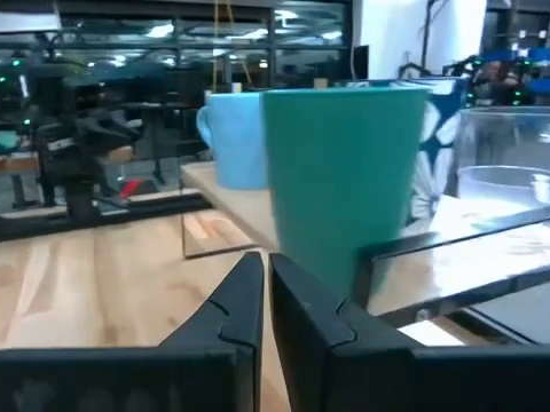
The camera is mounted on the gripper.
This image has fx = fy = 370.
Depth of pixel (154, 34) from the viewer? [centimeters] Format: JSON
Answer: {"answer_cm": 336}
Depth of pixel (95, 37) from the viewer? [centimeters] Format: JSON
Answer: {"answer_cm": 319}
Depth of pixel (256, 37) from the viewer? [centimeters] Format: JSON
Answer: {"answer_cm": 363}
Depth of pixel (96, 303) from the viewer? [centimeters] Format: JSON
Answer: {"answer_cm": 43}
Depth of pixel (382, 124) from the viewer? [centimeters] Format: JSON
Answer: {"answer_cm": 16}
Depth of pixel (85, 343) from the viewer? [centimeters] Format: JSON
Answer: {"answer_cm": 36}
